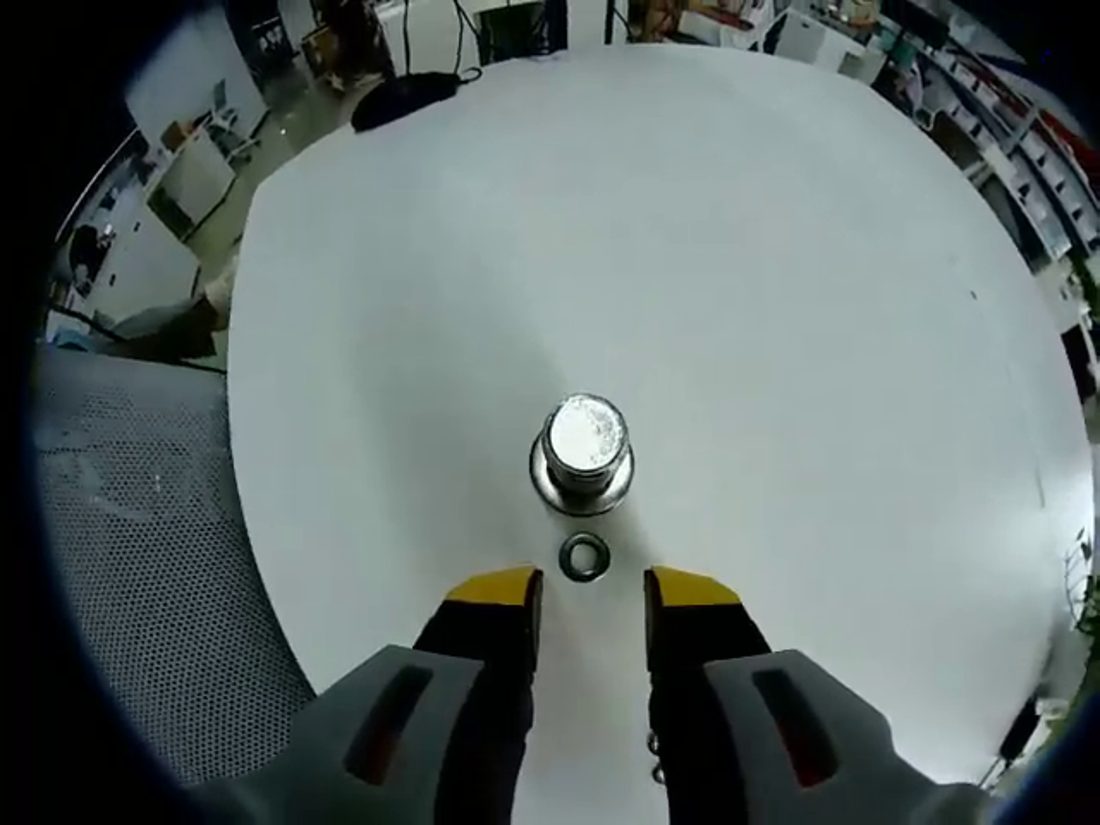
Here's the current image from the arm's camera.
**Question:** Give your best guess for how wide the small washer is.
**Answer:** About 1.9 cm.

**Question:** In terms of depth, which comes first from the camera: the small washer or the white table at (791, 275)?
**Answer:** The small washer is closer.

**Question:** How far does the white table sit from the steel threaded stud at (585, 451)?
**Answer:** Approximately 17.7 cm.

